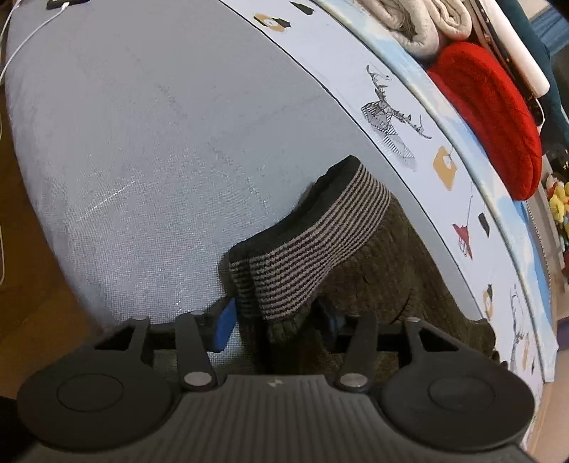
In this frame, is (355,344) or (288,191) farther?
(288,191)

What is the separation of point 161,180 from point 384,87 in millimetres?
459

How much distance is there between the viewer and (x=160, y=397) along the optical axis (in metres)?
0.050

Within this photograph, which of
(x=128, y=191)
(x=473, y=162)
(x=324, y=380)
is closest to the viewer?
(x=324, y=380)

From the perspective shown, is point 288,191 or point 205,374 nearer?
point 205,374

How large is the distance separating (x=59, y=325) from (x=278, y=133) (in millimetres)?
253

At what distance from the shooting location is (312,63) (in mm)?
337

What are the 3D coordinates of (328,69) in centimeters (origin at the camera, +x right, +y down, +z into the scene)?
(8.1, -26.5, 35.2)

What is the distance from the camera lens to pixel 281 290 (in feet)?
0.471

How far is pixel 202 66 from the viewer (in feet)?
0.781

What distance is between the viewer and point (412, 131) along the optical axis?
1.344 feet

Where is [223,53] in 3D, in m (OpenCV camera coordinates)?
(-0.065, -0.224, 0.260)

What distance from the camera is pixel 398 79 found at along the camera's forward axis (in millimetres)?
488

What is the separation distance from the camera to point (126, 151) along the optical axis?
0.583 ft

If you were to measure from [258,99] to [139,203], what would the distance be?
0.169 m

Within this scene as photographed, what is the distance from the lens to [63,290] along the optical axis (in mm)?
132

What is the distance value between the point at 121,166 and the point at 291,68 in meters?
0.259

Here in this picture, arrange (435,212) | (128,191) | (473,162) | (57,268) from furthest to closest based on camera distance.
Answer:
1. (473,162)
2. (435,212)
3. (128,191)
4. (57,268)

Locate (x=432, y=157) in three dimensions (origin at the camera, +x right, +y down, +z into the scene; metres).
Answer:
(0.287, -0.149, 0.415)

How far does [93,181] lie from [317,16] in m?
0.585

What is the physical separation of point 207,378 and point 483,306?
0.500 m

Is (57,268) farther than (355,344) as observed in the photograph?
Yes

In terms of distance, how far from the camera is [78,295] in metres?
0.137
